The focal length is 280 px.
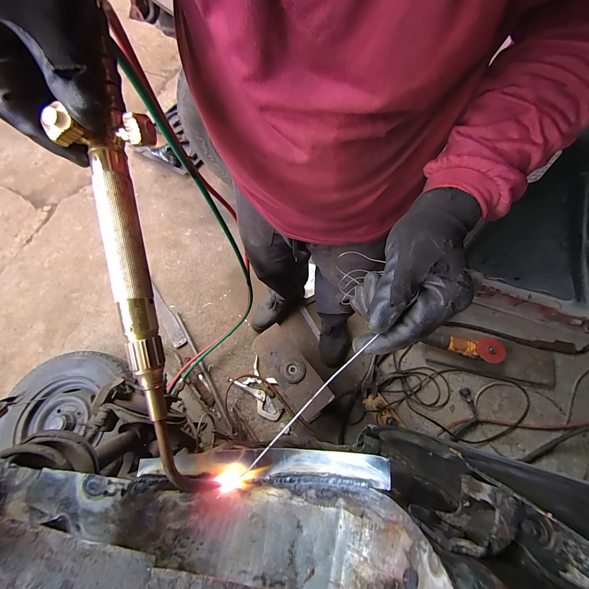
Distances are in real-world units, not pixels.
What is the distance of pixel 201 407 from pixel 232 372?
18.3 cm

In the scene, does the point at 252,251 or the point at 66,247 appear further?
the point at 66,247

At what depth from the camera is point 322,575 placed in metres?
0.239

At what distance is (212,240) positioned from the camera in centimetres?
148.4

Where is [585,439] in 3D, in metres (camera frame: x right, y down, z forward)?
(1.122, 0.559, 1.078)

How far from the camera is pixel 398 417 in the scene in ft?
3.584

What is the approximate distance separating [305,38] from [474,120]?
0.189m

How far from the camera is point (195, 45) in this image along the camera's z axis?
264 mm

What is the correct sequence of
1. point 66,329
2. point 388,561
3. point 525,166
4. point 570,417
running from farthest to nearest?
point 66,329 → point 570,417 → point 525,166 → point 388,561

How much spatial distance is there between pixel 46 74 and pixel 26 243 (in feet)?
6.316

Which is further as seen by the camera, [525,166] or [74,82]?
[525,166]

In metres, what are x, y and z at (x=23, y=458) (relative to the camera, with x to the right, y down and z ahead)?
(-0.423, 0.255, 0.435)

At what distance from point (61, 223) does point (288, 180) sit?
1882 millimetres

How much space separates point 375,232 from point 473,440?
1073mm

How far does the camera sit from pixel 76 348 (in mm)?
1275

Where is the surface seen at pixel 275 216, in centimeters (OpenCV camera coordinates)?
(-3.3, -13.5, 48.2)

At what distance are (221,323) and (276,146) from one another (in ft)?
3.597

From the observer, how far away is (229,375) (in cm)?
119.1

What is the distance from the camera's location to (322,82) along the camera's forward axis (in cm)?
23.1

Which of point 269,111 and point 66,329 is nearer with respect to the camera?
point 269,111

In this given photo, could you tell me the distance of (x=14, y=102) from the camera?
187 mm

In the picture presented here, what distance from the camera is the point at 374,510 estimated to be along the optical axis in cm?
25.0

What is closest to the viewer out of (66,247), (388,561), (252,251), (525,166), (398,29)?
(398,29)
